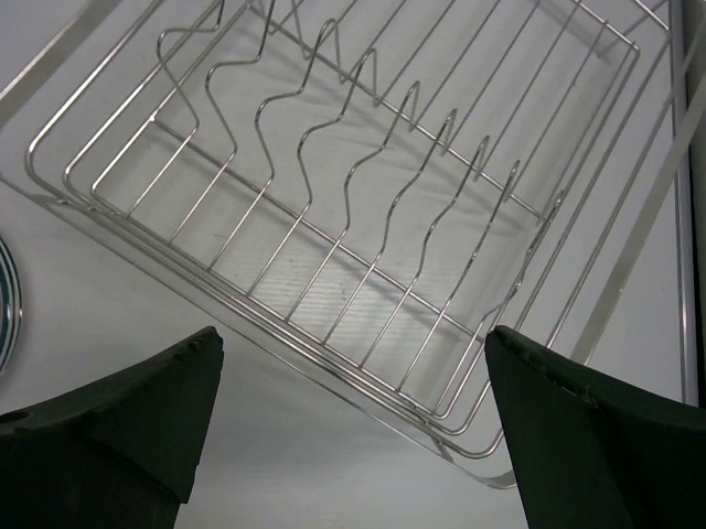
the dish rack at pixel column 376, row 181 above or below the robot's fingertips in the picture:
above
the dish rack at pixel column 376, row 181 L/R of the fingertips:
right
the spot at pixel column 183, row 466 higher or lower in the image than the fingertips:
lower
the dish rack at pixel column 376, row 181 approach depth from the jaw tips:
18 cm
